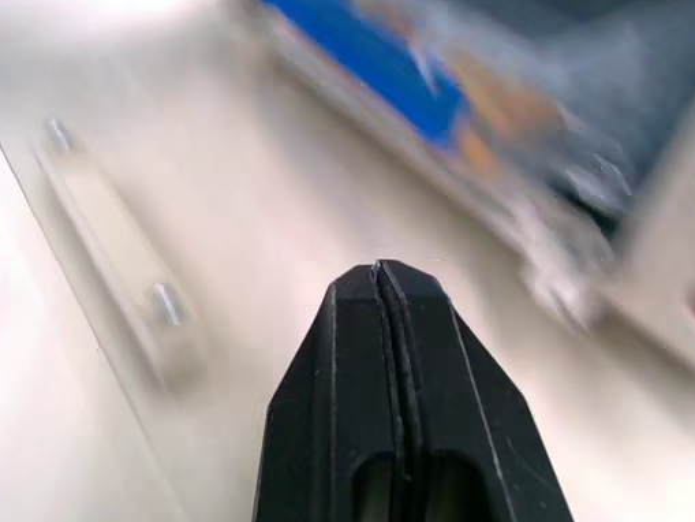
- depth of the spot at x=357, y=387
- 6.3 centimetres
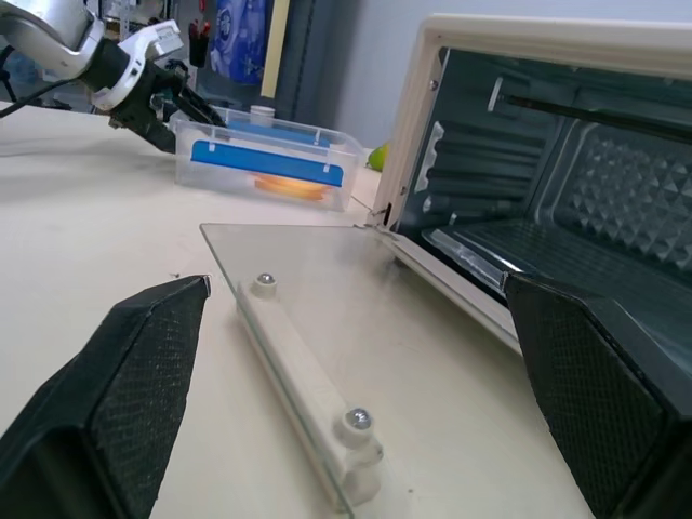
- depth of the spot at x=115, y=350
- 6.4 centimetres
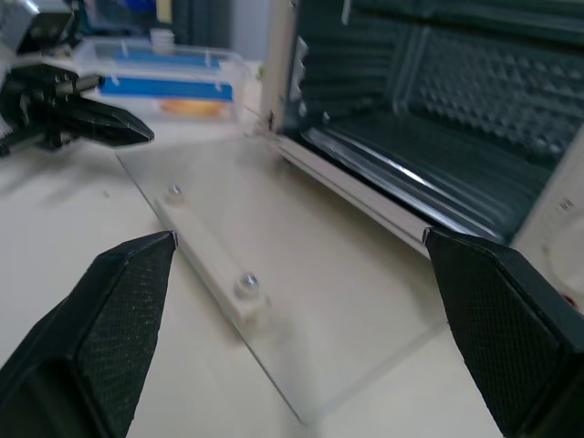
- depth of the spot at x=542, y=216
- 20.5 centimetres
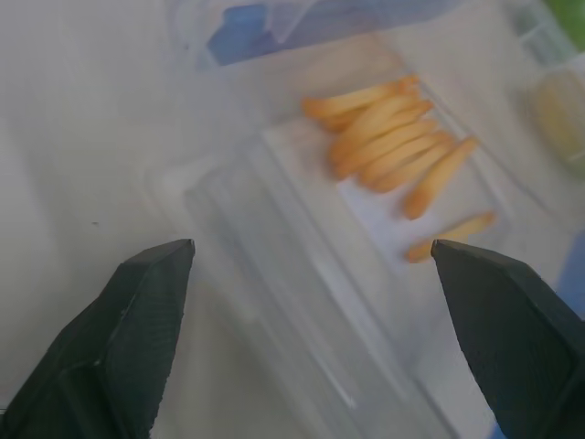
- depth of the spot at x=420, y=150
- 16.6 centimetres
